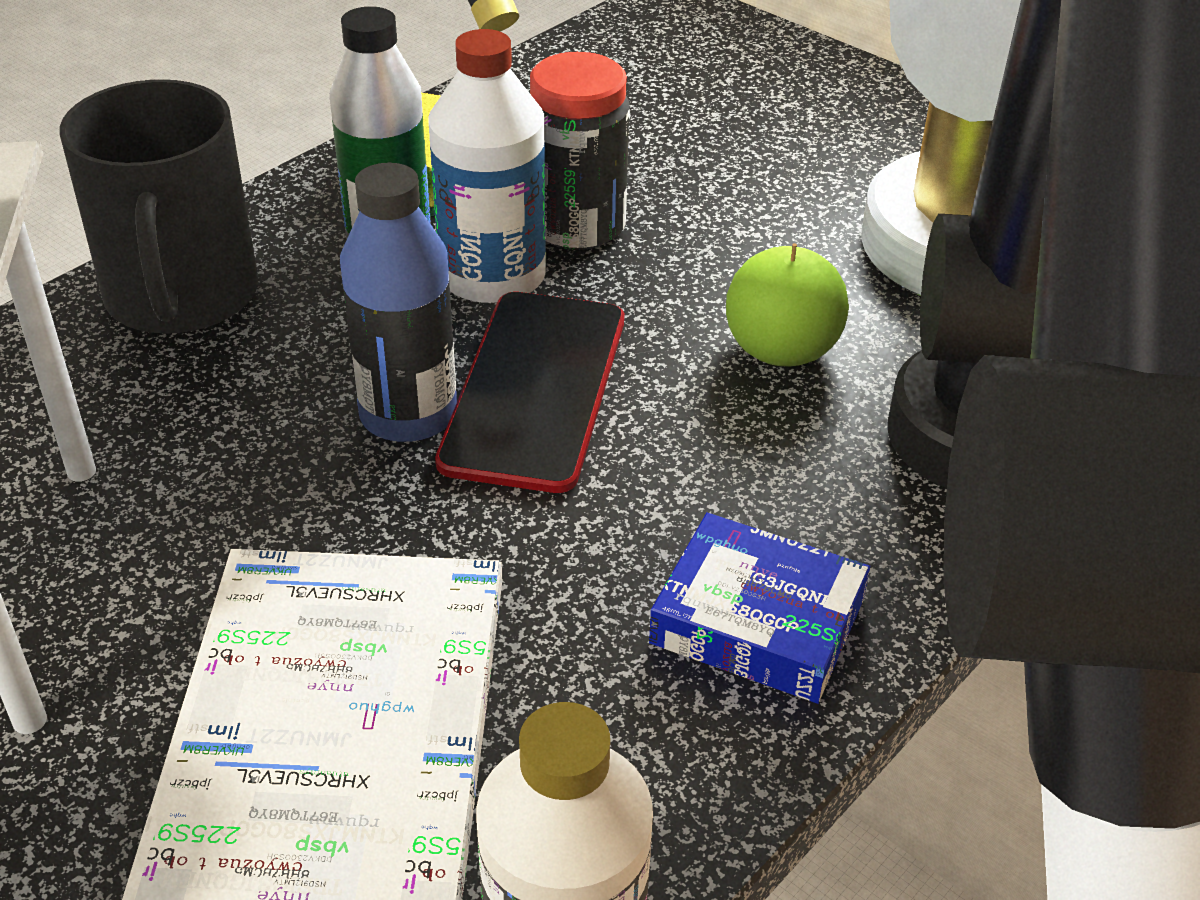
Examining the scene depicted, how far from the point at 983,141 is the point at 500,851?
52.0cm

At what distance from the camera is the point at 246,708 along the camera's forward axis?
0.651 metres

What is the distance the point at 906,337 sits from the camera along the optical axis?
2.856 feet

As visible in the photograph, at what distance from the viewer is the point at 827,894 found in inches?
62.25

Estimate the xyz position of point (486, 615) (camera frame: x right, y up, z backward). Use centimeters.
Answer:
(-5.2, -7.6, -69.1)

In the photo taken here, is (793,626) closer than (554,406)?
Yes

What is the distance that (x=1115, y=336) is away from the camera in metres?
0.355

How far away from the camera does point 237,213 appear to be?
2.784 feet

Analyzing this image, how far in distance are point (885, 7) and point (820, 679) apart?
0.609 m

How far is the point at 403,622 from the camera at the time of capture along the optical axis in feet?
2.256

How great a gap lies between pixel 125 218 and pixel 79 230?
1.753m

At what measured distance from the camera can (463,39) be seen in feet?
2.663

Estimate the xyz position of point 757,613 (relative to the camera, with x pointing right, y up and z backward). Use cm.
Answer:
(7.1, -7.4, -68.1)

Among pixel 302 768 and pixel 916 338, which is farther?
pixel 916 338

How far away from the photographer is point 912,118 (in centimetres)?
105.1

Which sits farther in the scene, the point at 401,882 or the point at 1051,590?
the point at 401,882

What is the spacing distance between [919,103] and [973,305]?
40.4cm

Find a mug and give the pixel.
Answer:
[162, 203]
